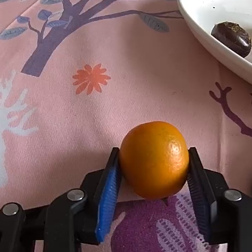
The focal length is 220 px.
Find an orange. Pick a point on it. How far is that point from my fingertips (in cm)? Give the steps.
Where the fingertips would meet: at (153, 157), depth ≈ 13.1 cm
Orange: at (154, 159), depth ≈ 9.7 cm
Ahead = object depth − fingertip depth = 9.7 − 13.1 = -3.4 cm
Right of the fingertips ≈ 0.1 cm
Down from the fingertips ≈ -0.8 cm
Total distance = √(ahead² + right² + down²) = √((-3.4)² + 0.1² + (-0.8)²) = 3.5 cm
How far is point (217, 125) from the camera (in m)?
0.153
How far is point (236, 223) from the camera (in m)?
0.063
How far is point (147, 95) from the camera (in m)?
0.167
